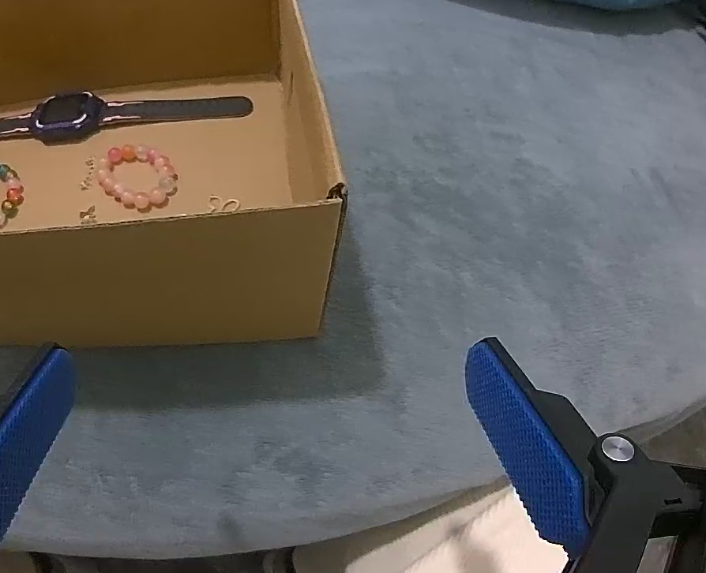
Question: Guess how far point [247, 522] is from the lens. Give it in centimeters. Digits only.
Answer: 19.5

Question: Which is closest to the camera between point [157, 306] and point [606, 367]?
Answer: point [157, 306]

Question: please estimate depth for point [283, 270]
Give it in centimeters. Digits only.
Answer: 17.2

